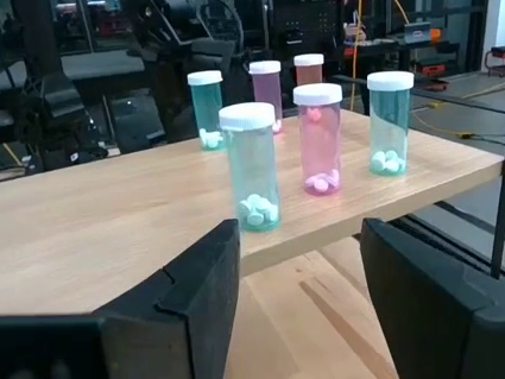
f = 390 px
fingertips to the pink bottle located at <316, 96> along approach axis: 0.114 meters.
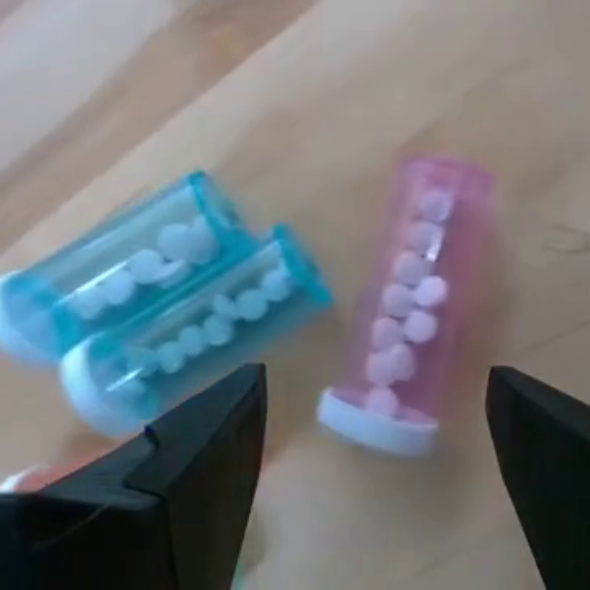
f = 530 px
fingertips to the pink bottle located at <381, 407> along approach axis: 0.009 meters.
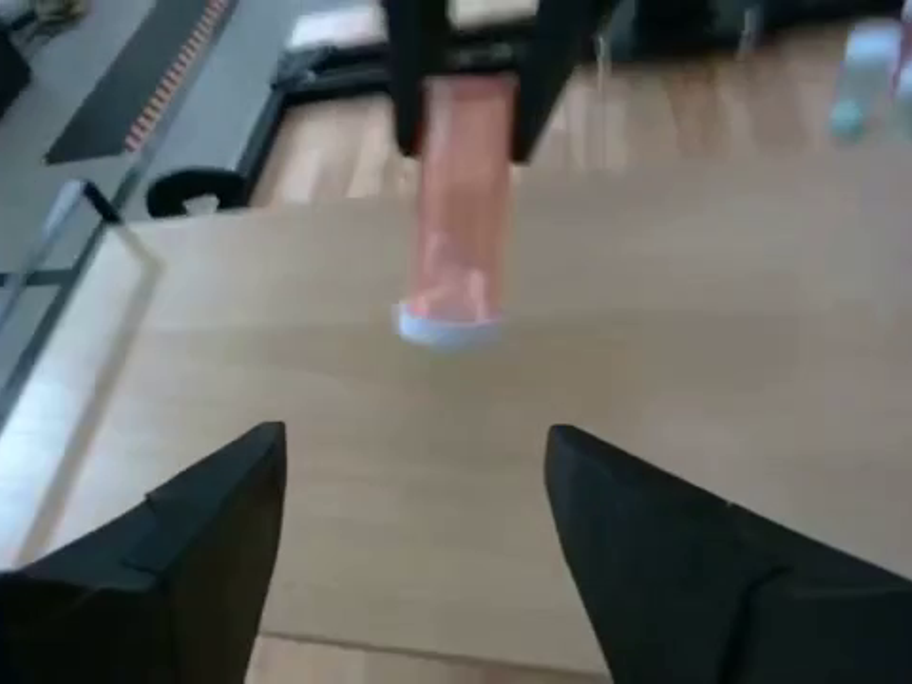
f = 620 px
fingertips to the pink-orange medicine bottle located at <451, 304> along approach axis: 0.045 meters.
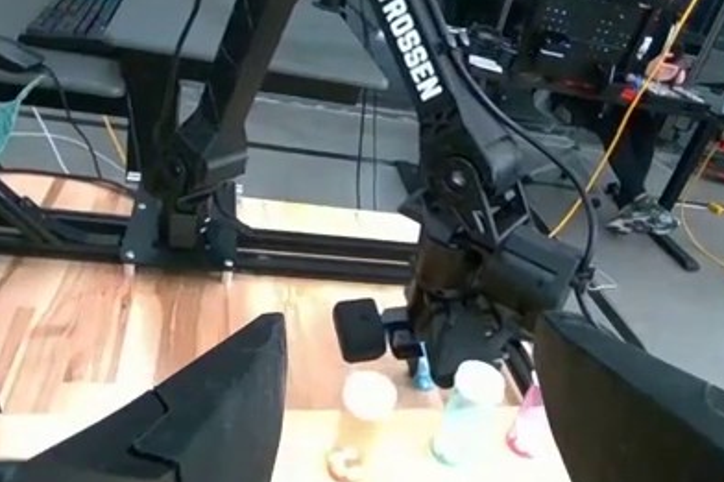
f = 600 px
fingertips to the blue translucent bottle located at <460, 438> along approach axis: 0.185 meters.
